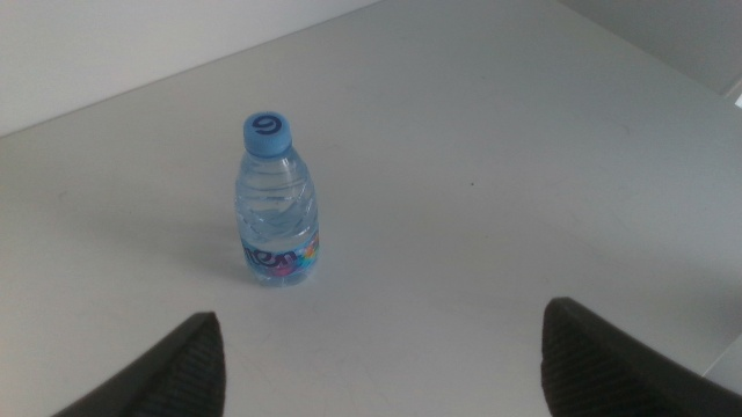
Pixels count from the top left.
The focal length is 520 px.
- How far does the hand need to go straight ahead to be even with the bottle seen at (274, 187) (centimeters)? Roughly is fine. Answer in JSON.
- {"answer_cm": 27}
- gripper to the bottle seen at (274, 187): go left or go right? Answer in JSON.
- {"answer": "left"}
